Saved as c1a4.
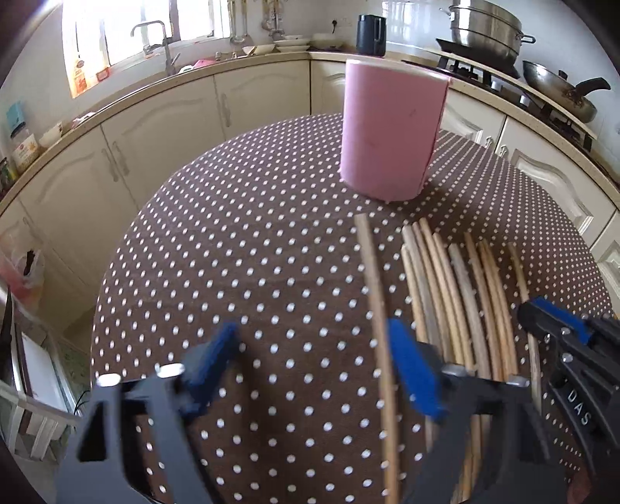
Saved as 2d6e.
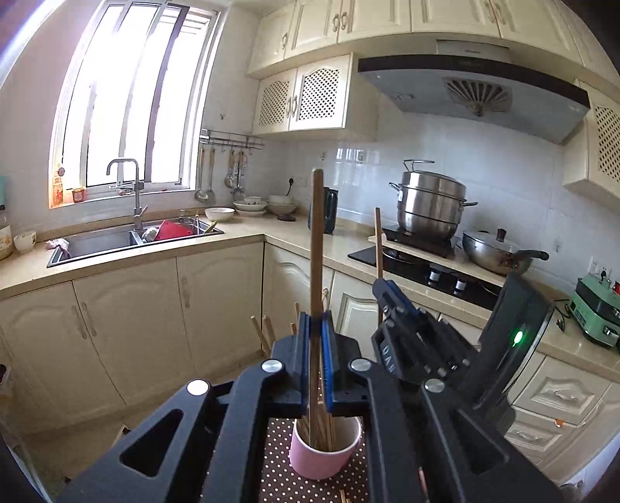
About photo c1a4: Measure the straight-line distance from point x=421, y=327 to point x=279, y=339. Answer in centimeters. 7.7 cm
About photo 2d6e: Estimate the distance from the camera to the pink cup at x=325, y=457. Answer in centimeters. 19.7 cm
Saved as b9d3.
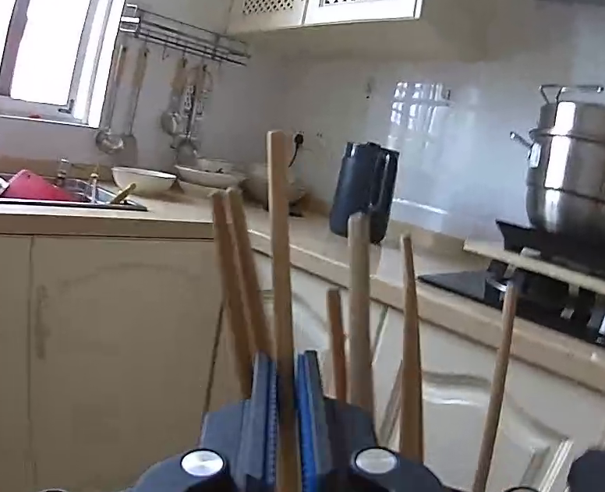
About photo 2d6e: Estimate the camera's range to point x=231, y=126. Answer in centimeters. 131.4 cm
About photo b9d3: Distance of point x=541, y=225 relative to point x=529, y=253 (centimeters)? 7.0 cm
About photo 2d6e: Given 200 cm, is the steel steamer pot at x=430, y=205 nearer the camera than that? Yes
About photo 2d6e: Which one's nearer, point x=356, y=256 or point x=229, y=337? Point x=356, y=256
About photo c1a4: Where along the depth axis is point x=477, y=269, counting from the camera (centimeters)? 14.0 cm
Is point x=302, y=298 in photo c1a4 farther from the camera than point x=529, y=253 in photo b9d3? No
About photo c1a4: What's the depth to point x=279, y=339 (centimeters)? 11.9 cm
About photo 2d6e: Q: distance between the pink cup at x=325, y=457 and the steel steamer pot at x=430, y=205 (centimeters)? 83.5 cm
